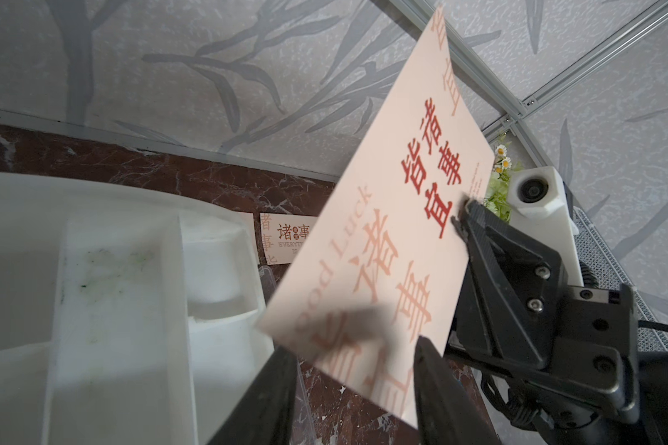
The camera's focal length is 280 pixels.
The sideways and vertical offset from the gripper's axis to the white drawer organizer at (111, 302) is 15 centimetres to the left and 4 centimetres down.
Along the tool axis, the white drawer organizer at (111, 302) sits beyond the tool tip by 6 centimetres.
